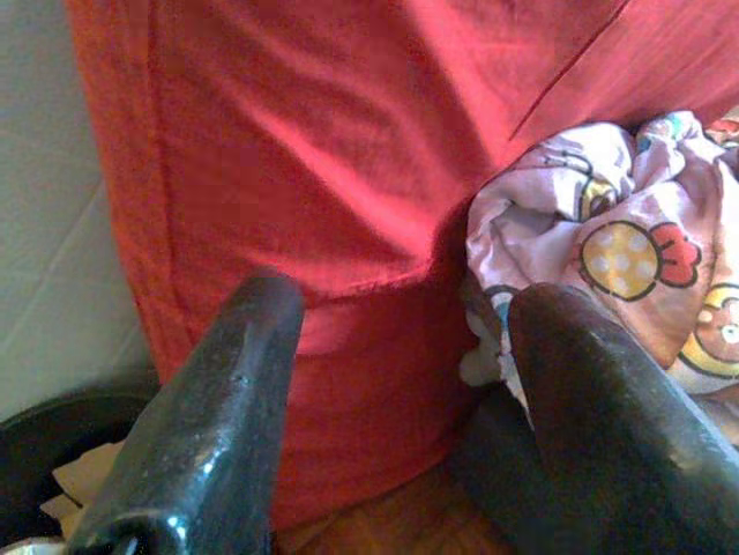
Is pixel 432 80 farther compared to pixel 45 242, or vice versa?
pixel 45 242

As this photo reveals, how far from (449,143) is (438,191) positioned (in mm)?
61

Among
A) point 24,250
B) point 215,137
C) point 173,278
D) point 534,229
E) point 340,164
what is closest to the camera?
point 215,137

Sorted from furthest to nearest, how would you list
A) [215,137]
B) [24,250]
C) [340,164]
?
[24,250]
[340,164]
[215,137]

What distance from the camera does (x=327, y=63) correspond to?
0.207m

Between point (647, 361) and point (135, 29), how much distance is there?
0.214m

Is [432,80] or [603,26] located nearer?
[432,80]

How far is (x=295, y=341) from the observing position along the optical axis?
89 mm

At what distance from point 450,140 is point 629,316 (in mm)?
213

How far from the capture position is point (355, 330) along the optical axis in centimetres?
44.8

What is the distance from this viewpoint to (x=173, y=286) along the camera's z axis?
0.323 m

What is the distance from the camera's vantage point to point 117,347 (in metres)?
0.499

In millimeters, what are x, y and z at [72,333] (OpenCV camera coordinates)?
(-289, 55, 454)

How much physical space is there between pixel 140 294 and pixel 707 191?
19.77 inches

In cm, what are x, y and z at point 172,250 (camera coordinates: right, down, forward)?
(-12.4, -1.7, 29.5)

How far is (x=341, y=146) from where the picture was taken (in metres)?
0.254

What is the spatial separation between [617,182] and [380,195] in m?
0.274

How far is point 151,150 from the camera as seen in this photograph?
23.4cm

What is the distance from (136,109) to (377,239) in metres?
0.183

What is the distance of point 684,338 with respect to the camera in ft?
1.141

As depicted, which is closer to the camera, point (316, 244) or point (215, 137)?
point (215, 137)

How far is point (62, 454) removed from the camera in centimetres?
50.9

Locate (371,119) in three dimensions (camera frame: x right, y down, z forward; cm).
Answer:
(0.2, -8.4, 24.8)
